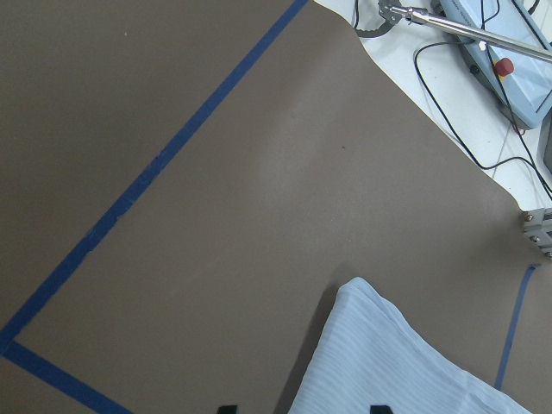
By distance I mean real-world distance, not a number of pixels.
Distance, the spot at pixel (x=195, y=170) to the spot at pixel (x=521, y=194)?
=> 61.0 cm
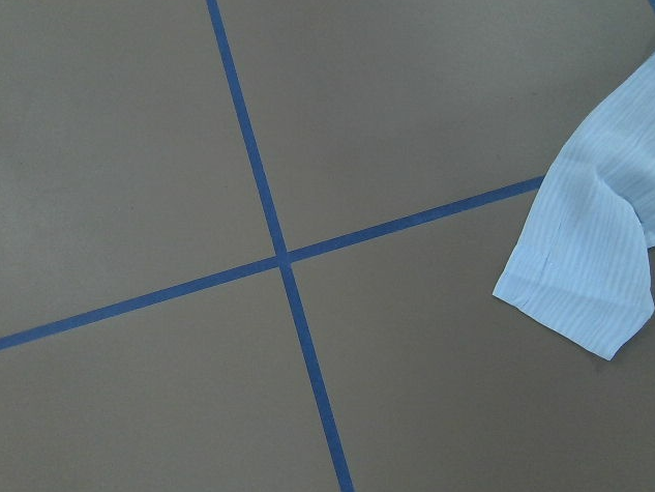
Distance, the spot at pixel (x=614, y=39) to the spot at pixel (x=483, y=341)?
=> 30.6 cm
